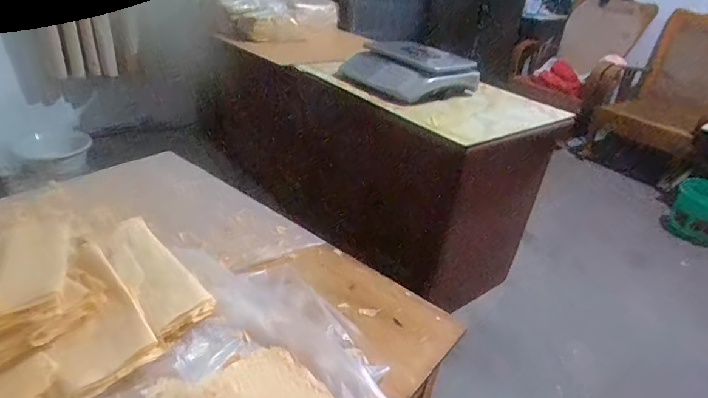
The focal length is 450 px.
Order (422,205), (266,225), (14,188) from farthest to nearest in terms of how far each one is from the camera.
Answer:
(14,188) > (422,205) > (266,225)

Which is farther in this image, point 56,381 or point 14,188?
point 14,188

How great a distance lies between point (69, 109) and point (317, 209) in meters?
1.394

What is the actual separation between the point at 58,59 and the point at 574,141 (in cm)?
246.2

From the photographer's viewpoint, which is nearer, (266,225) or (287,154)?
(266,225)

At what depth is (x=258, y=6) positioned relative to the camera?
1.810 meters

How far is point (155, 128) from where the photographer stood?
2314 mm

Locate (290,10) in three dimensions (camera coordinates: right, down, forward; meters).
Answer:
(-0.266, -0.790, 1.866)

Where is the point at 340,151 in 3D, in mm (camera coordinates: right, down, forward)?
(-49, -170, 1591)

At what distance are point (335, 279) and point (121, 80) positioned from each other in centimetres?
186.8

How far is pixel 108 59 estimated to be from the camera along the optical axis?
2.186 m

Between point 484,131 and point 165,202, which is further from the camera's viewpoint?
point 484,131

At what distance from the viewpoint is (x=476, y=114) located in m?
1.595

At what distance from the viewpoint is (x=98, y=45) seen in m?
2.152

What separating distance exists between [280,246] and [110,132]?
1.711 m

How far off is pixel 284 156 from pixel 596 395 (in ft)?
4.407

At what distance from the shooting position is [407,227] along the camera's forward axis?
1.572 m

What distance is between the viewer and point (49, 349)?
648mm

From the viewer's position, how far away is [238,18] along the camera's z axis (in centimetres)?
175.7

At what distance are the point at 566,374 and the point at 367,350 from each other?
89.0 centimetres

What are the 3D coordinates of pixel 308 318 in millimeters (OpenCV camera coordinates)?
(-81, 212, 787)

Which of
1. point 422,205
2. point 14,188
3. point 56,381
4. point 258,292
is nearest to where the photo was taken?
point 56,381

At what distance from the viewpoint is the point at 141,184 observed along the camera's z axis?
3.729 ft
